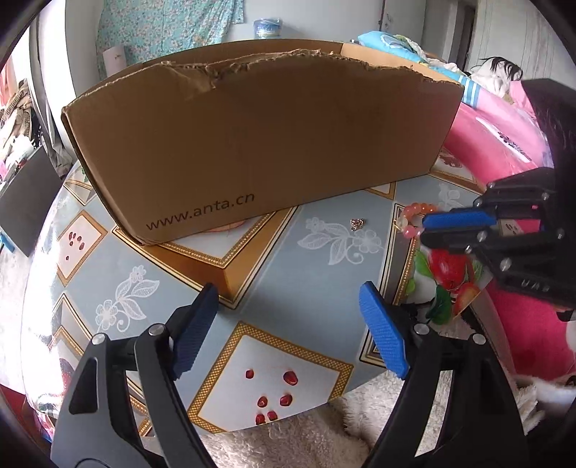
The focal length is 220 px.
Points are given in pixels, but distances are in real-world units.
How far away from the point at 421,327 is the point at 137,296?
15.8cm

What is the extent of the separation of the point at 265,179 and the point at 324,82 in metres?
0.07

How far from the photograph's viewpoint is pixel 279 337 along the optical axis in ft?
0.35

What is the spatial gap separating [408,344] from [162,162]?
13.7 cm

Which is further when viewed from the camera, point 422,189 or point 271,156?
point 422,189

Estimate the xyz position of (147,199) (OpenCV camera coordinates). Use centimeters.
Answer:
(-8.3, -1.7, 11.0)

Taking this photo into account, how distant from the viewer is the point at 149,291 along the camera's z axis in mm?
118

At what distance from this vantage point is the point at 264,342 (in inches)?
4.15

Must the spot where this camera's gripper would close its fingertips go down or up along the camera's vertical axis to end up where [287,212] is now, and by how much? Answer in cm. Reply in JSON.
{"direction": "up", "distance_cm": 4.7}

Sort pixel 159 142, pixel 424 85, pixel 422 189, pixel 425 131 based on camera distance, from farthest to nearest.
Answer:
pixel 422 189, pixel 425 131, pixel 424 85, pixel 159 142

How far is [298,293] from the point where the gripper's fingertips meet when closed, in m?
0.008

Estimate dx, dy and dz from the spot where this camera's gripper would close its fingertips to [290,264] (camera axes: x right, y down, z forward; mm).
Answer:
(1, -13, 7)

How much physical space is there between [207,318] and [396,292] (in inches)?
4.40

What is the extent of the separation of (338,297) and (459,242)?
8.8cm

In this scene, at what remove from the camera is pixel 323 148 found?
0.438 feet

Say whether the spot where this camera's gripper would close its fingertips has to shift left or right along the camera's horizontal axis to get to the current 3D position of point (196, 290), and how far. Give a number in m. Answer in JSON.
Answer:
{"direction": "left", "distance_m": 0.057}

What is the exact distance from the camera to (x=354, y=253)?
5.64 inches

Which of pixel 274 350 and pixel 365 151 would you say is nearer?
pixel 274 350

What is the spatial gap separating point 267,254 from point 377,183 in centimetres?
12.0

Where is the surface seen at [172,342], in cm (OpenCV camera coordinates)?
(-4.2, 4.1, 6.4)

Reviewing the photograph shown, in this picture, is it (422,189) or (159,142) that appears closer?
(159,142)

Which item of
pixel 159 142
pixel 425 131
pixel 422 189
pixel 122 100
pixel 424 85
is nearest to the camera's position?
pixel 122 100

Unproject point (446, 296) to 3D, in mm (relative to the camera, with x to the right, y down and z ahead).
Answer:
(110, 47, 121)

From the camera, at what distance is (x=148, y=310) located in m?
0.11

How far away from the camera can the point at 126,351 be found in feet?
0.18

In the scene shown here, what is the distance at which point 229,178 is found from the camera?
0.410 ft

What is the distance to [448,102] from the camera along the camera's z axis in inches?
5.26
